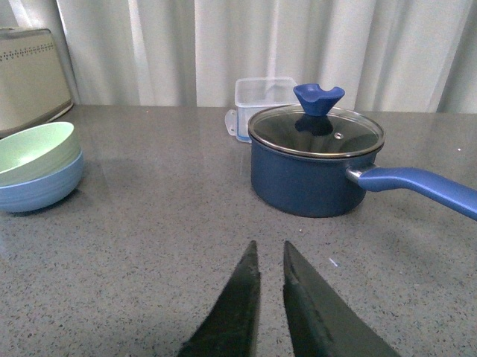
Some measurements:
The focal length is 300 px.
I need to know whether the blue bowl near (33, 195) is less than 20cm from the hand's fingertips. Reply YES or NO. -> NO
